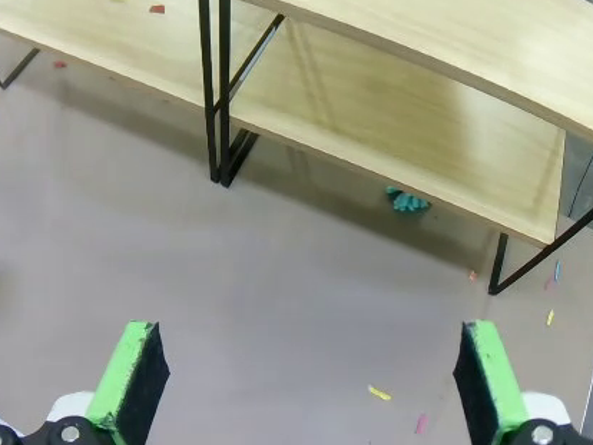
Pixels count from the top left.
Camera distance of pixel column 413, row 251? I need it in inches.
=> 27.1 in.
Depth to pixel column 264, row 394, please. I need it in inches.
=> 23.2 in.
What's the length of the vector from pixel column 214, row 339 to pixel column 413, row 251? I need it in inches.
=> 11.4 in.
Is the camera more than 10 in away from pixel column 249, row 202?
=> Yes.
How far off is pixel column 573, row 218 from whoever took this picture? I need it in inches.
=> 67.0 in.
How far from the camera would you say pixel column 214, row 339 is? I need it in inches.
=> 24.1 in.
